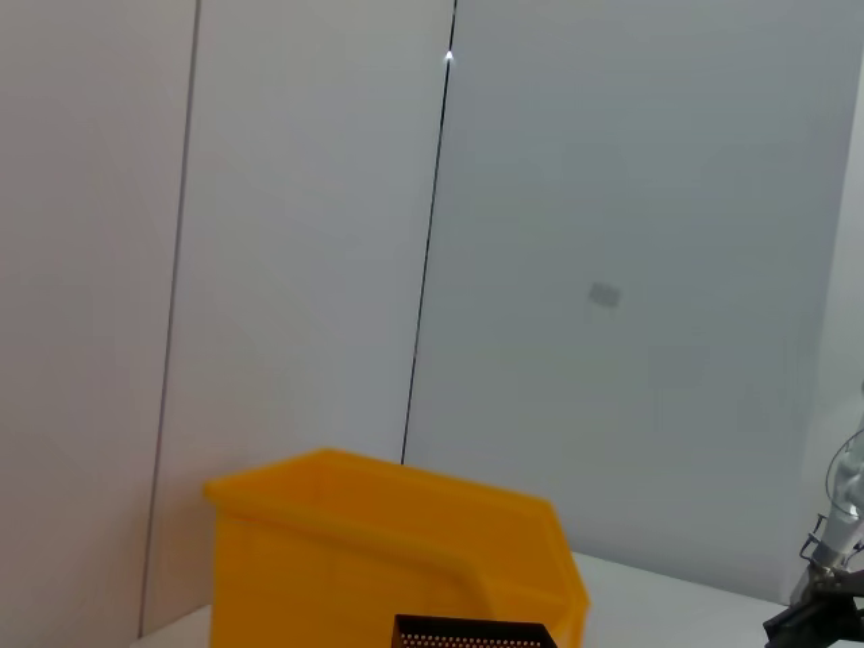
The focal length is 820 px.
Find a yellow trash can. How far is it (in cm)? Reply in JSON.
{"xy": [393, 554], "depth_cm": 45.2}
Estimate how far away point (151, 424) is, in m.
0.532
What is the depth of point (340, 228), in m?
0.720
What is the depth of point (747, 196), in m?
0.782
